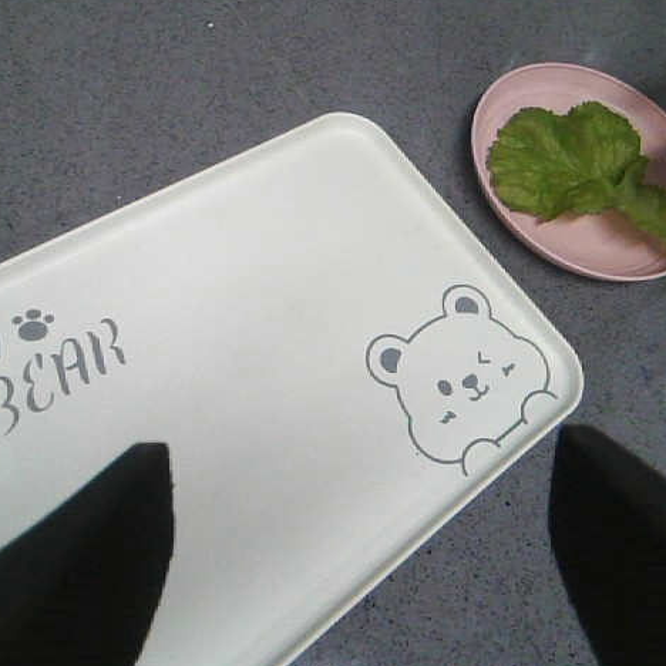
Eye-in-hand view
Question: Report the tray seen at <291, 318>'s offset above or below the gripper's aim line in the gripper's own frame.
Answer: down: 9.8 centimetres

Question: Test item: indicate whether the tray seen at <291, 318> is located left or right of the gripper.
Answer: left

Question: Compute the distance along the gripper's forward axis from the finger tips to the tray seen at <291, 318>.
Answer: 30.6 centimetres

